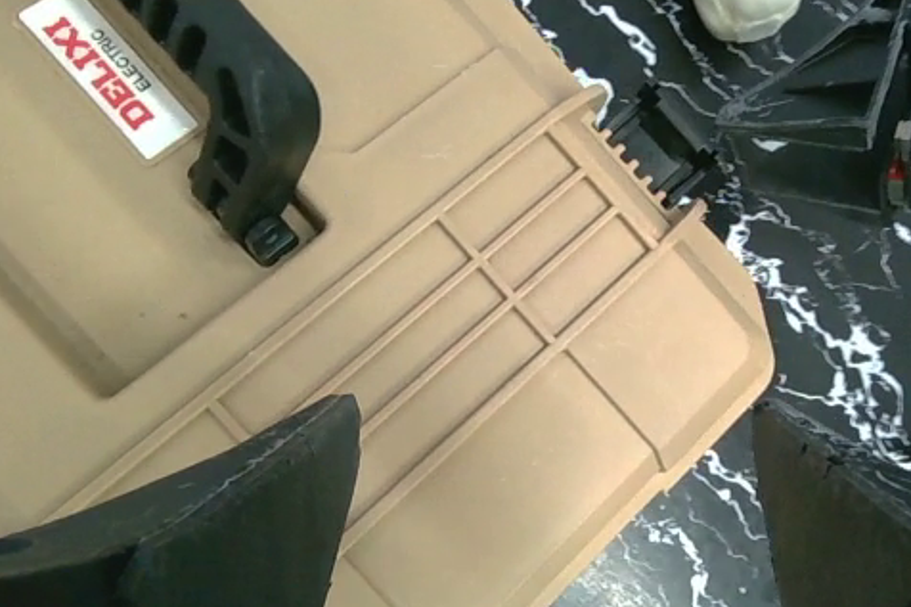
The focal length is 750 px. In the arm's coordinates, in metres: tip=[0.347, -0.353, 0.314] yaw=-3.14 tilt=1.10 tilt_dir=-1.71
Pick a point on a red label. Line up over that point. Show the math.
Red label: at (102, 67)
Where the gripper would land: (484, 436)
Offset right in the picture ≈ -0.122 m
Offset up in the picture ≈ 0.110 m
Picture right, in the arm's axes = (cos(yaw), sin(yaw)) = (cos(-3.14), sin(-3.14)) = (-1.000, -0.002)
Picture up, in the arm's axes = (-sin(yaw), cos(yaw)) = (0.002, -1.000)
Move = offset right * picture right + offset up * picture up = -0.122 * (-1.000, -0.002) + 0.110 * (0.002, -1.000) = (0.122, -0.110) m
Target = tip + move = (0.347, -0.353) + (0.122, -0.110) = (0.469, -0.463) m
Distance to move = sqrt(0.122^2 + (-0.110)^2) = 0.164 m
Lined up to begin with (within 0.02 m)? 0.164 >= 0.02, so no
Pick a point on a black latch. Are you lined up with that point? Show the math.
Black latch: at (651, 144)
Where the gripper would land: (484, 436)
Offset right in the picture ≈ 0.086 m
Offset up in the picture ≈ 0.140 m
Picture right, in the arm's axes = (cos(yaw), sin(yaw)) = (cos(-3.14), sin(-3.14)) = (-1.000, -0.002)
Picture up, in the arm's axes = (-sin(yaw), cos(yaw)) = (0.002, -1.000)
Move = offset right * picture right + offset up * picture up = 0.086 * (-1.000, -0.002) + 0.140 * (0.002, -1.000) = (-0.086, -0.140) m
Target = tip + move = (0.347, -0.353) + (-0.086, -0.140) = (0.261, -0.493) m
Distance to move = sqrt((-0.086)^2 + (-0.140)^2) = 0.164 m
Lined up (within 0.02 m)? 0.164 >= 0.02, so no
